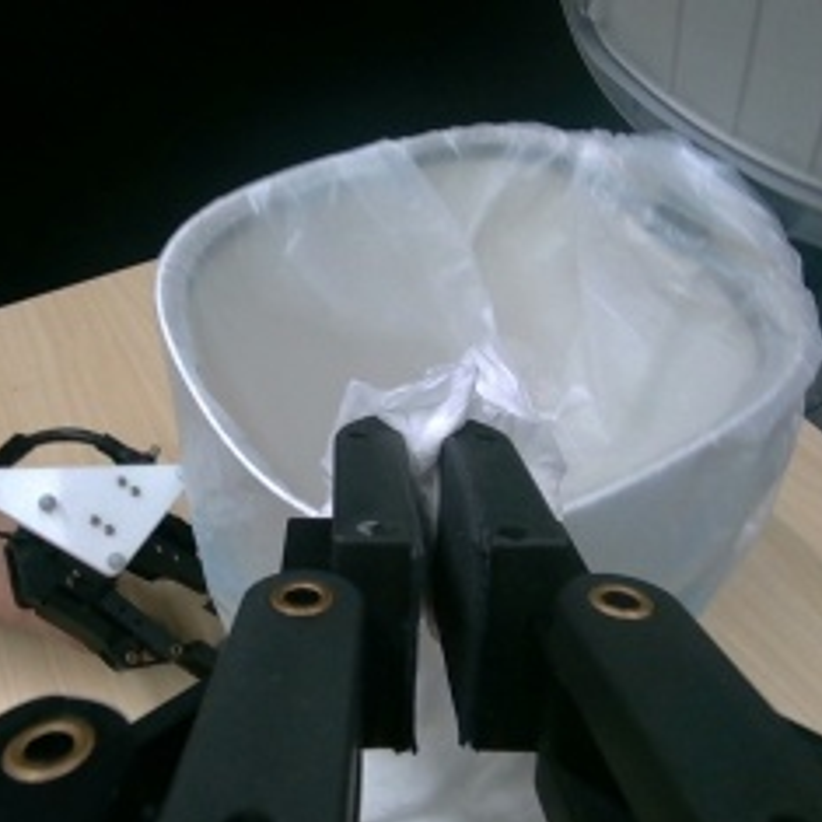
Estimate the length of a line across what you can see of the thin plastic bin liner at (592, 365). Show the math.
Physical span ≈ 19.8 cm
Opposite edges: (171, 378), (821, 359)
Apparent span = √((821 - 171)² + (378 - 359)²) = 650 px
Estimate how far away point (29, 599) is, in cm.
34.7
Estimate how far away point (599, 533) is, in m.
0.202
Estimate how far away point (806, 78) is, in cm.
23.2
